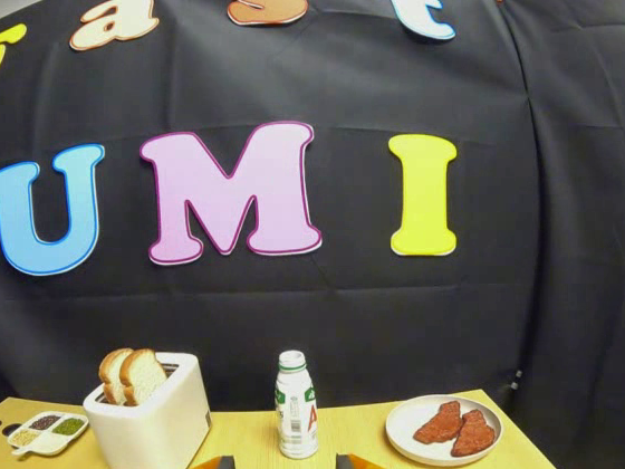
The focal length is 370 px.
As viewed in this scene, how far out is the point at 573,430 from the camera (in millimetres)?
620

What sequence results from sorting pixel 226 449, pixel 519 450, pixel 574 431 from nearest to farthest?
pixel 519 450 → pixel 226 449 → pixel 574 431

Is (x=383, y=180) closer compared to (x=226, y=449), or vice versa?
(x=226, y=449)

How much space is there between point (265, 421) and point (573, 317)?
2.652ft

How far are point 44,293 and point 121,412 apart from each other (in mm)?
473

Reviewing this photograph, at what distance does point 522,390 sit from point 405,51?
1.084m

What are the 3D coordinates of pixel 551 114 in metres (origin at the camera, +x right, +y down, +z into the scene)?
(0.686, -0.434, 0.809)

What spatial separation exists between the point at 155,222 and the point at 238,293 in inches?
9.61

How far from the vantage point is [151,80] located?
2.291ft

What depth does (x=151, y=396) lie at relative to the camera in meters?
0.413

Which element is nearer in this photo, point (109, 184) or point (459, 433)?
point (459, 433)

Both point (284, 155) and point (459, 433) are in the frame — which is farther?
point (284, 155)

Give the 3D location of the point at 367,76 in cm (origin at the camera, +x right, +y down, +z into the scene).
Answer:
(13.7, -43.9, 78.3)

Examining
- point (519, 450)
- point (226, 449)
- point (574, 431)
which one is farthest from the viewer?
point (574, 431)

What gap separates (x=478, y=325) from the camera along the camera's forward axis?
0.818 meters

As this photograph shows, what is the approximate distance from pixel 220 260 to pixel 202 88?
0.443m

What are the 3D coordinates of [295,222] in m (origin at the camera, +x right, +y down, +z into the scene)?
(-0.035, -0.028, 0.747)

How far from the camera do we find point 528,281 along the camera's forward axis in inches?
33.37

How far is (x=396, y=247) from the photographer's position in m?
0.783

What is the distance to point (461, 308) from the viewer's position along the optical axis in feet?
2.653

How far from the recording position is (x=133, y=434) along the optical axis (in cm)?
36.6

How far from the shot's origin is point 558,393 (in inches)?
27.63

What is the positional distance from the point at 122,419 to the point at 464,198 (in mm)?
857
